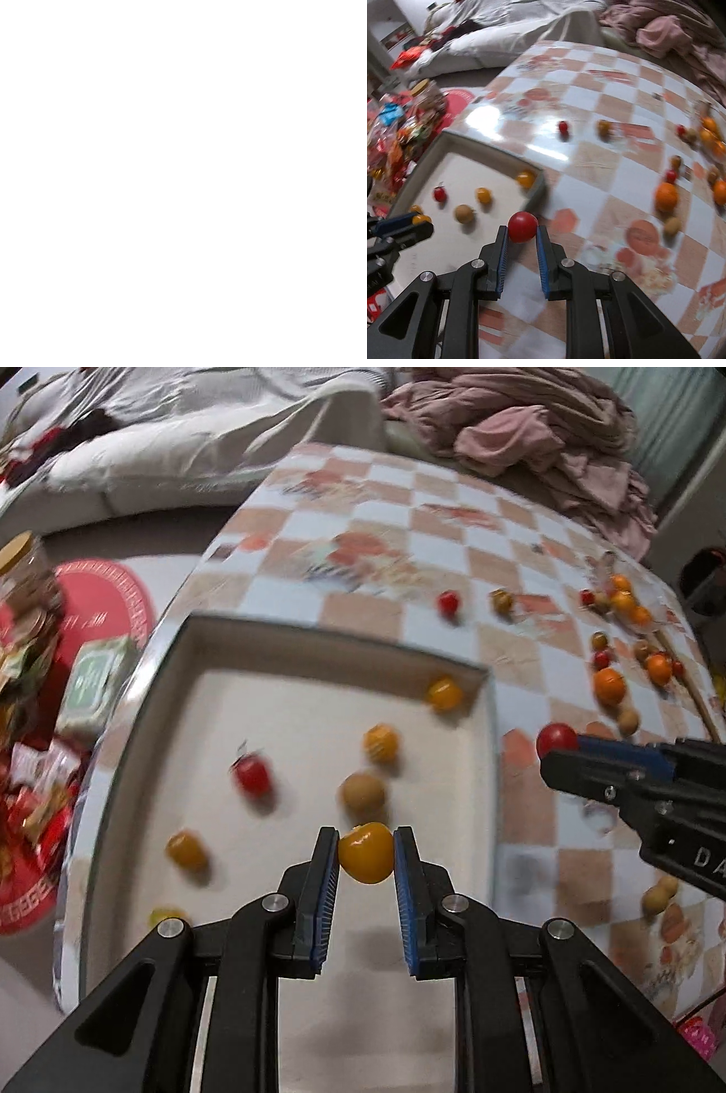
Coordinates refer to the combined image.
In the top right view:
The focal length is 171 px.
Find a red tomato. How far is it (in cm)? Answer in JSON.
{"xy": [522, 226], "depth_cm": 11.5}
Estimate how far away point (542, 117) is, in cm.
26.9
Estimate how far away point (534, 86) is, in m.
0.31
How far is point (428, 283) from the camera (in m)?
0.06
